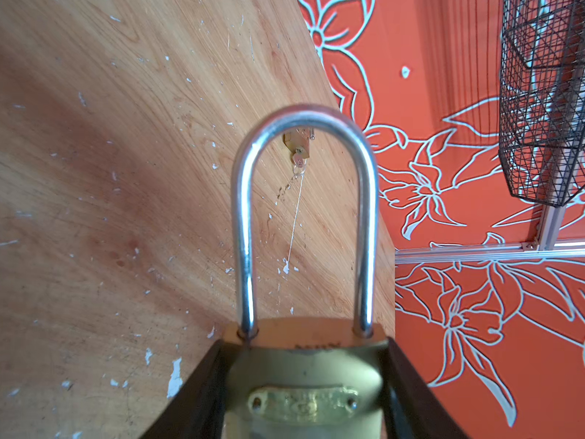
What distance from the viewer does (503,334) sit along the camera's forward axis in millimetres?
624

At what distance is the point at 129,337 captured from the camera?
142 millimetres

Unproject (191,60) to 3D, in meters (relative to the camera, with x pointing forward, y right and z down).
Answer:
(0.198, -0.081, -0.120)

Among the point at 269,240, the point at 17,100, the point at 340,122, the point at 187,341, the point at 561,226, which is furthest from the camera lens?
the point at 561,226

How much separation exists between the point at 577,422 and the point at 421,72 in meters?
0.729

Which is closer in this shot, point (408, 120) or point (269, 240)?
point (269, 240)

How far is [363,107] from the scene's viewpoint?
20.43 inches

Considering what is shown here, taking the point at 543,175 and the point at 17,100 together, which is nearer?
the point at 17,100

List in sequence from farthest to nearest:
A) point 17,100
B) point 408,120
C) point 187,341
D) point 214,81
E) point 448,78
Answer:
1. point 408,120
2. point 448,78
3. point 214,81
4. point 187,341
5. point 17,100

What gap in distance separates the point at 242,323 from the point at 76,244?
10.5 centimetres

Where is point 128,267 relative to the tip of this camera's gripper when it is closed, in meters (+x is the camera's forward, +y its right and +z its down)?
(0.050, -0.097, -0.022)

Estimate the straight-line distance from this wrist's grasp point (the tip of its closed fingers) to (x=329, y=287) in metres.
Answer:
0.279

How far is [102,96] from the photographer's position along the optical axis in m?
0.142

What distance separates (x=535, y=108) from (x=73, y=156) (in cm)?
65.6

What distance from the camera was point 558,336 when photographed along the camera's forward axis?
0.572m

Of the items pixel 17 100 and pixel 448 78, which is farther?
pixel 448 78

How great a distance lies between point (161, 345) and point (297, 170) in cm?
23.2

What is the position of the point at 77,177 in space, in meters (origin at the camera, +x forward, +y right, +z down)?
(0.130, -0.110, -0.020)

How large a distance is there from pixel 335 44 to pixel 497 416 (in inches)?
32.48

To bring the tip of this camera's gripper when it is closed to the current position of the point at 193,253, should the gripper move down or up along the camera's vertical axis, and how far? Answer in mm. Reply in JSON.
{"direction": "up", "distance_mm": 25}

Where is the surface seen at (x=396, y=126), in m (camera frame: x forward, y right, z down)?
(0.531, 0.231, -0.193)

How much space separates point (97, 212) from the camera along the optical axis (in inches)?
5.33

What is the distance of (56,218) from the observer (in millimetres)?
122

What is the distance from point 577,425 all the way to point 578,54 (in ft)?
2.157

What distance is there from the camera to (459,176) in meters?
0.584

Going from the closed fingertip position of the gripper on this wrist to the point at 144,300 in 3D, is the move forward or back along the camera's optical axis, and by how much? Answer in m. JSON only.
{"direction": "forward", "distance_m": 0.055}

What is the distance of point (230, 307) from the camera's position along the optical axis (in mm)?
205
